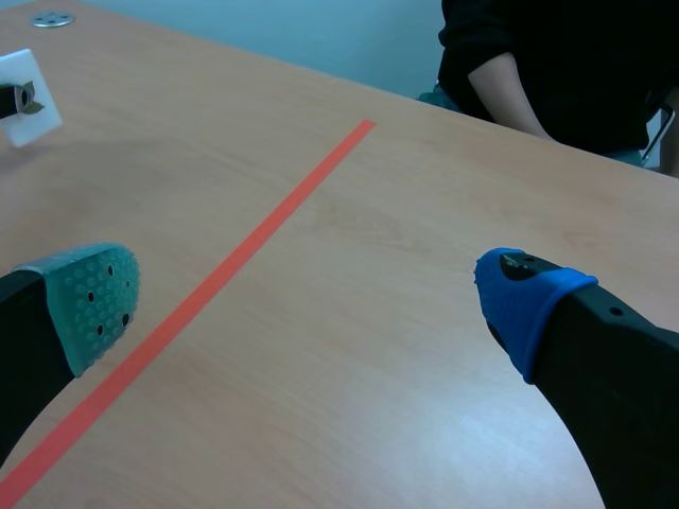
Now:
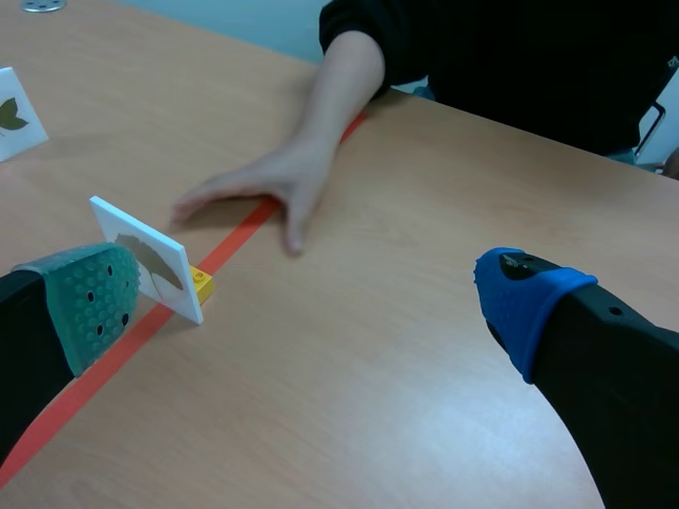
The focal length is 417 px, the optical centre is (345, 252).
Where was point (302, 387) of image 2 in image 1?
[314, 394]
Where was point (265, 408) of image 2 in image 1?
[277, 416]
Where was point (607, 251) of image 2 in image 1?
[617, 253]
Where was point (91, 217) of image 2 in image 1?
[100, 227]
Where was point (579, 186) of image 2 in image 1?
[587, 188]
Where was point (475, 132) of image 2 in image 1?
[481, 135]
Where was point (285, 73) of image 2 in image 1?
[290, 81]
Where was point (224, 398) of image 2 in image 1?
[235, 406]
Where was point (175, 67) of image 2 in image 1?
[181, 77]
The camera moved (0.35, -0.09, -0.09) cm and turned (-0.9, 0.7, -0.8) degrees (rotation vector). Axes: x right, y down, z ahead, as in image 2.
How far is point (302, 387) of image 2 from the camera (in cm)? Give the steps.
In image 1: (314, 394)
Lens distortion: small
Without the rotation = (314, 394) rotated by (0.9, -0.7, 0.8) degrees = (307, 386)
Shift in x = 307 - 302 = 5 px, too small to triangulate
Depth by eye ≈ 33.0 cm
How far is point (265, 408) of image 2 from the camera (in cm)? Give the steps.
In image 1: (277, 416)
Lens distortion: small
Without the rotation = (277, 416) rotated by (0.9, -0.7, 0.8) degrees = (270, 408)
Shift in x = 270 - 265 = 5 px, too small to triangulate
Depth by eye ≈ 31.7 cm
